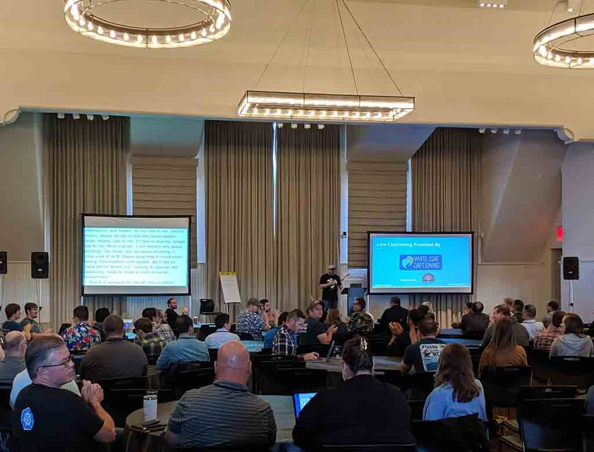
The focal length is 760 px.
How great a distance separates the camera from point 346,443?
3623mm

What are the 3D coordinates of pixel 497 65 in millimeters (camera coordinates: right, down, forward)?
(3475, -2768, 13117)

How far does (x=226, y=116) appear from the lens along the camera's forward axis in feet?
39.7

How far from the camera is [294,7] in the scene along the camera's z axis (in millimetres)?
11352

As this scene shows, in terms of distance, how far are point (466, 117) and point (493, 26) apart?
61.4 inches

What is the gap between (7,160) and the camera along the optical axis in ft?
44.5

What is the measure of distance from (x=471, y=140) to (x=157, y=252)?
7.24 metres

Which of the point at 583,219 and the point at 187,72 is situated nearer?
the point at 187,72

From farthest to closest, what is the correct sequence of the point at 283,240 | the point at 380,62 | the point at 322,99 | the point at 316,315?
the point at 283,240
the point at 380,62
the point at 322,99
the point at 316,315

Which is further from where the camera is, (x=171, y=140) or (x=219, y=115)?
(x=171, y=140)

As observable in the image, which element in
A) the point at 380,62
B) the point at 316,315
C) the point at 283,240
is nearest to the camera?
the point at 316,315

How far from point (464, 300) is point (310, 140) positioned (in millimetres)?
4761

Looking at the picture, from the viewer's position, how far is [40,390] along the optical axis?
352 centimetres

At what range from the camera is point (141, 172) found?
15.0 m

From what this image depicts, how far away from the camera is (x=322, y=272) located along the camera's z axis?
15.9 meters

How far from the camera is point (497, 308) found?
9664 millimetres

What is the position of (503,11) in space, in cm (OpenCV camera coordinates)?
(320, -331, 1173)

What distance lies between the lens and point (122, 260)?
14422mm

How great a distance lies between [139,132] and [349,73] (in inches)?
163

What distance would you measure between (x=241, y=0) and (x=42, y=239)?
6.24 m

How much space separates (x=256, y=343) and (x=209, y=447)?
5.44 m

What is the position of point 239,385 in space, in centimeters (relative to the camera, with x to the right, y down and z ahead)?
(-28, 78, 371)
